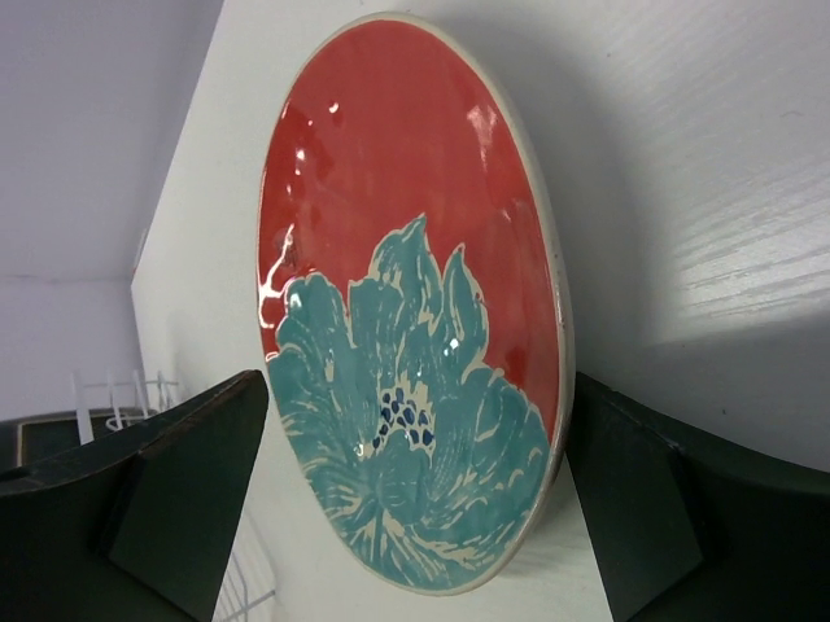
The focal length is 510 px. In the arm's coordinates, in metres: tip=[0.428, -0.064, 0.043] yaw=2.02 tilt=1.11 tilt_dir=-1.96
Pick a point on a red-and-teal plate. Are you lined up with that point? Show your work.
Red-and-teal plate: at (416, 324)
Going straight down, the gripper lands at: (477, 367)
Error right in the image ≈ -0.036 m
Error up in the image ≈ 0.010 m
Image right, in the arm's axes = (cos(yaw), sin(yaw)) = (cos(2.02), sin(2.02)) = (-0.434, 0.901)
Image up, in the arm's axes = (-sin(yaw), cos(yaw)) = (-0.901, -0.434)
Move = error right × image right + error up × image up = -0.036 × (-0.434, 0.901) + 0.010 × (-0.901, -0.434) = (0.007, -0.037) m
New position = tip + move = (0.428, -0.064) + (0.007, -0.037) = (0.435, -0.101) m
Distance to move = √(0.007² + (-0.037)²) = 0.038 m
Lined up (within 0.02 m)? 0.038 ≥ 0.02, so no
